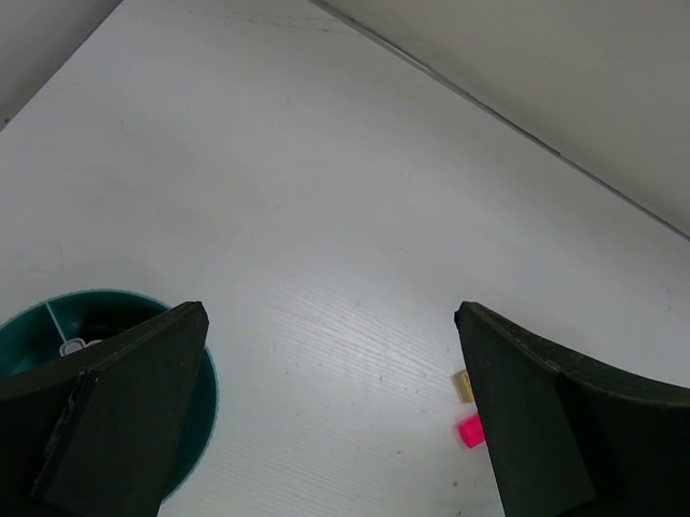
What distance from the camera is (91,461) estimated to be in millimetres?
84

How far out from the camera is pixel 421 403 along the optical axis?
1.439ft

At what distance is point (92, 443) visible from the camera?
0.084m

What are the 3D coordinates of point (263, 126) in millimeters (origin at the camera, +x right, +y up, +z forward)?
(-94, 155, 471)

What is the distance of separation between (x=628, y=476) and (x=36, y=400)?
95mm

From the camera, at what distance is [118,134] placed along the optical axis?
41.0 centimetres

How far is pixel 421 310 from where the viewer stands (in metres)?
0.472

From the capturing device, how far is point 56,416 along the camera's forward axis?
74 millimetres

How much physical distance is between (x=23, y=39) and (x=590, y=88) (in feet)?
2.138

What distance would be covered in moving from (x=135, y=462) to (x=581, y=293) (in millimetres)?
599

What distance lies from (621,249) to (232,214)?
57.0 cm

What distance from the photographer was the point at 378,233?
483 millimetres

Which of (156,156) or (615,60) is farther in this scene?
(615,60)

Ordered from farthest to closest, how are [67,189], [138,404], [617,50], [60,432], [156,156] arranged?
[617,50] > [156,156] > [67,189] > [138,404] > [60,432]

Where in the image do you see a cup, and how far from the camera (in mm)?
(66, 312), 286 mm

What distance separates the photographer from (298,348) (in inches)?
16.12

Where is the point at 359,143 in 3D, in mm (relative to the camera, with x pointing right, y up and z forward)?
(14, 147, 512)
